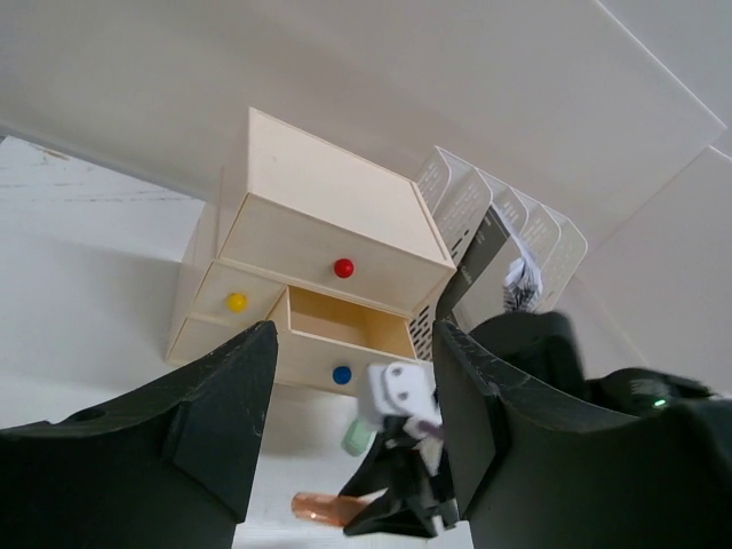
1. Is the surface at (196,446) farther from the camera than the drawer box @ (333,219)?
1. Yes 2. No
2.
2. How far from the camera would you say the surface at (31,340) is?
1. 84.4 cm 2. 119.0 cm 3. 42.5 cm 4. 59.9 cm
3.
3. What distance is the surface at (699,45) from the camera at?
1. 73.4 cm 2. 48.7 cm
1.
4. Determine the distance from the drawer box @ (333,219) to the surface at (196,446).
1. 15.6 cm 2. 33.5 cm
2.
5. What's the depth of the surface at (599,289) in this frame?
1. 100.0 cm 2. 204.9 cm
1.
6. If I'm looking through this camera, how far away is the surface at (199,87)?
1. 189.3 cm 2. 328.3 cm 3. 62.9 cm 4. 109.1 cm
3.
